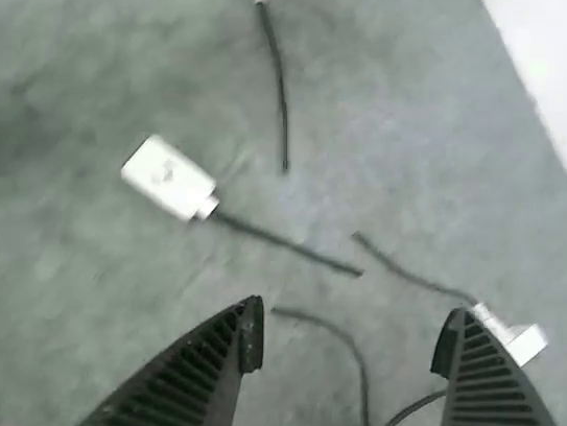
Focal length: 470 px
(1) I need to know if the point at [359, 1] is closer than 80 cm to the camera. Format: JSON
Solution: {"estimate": true}
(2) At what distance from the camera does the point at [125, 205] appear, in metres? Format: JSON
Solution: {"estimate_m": 0.298}
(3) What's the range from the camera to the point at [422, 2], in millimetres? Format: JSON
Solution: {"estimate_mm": 420}
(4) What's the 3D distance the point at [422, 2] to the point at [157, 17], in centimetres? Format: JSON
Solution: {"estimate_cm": 23.6}
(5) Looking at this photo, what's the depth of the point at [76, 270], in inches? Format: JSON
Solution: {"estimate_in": 11.2}
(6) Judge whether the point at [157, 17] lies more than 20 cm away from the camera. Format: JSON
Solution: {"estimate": true}
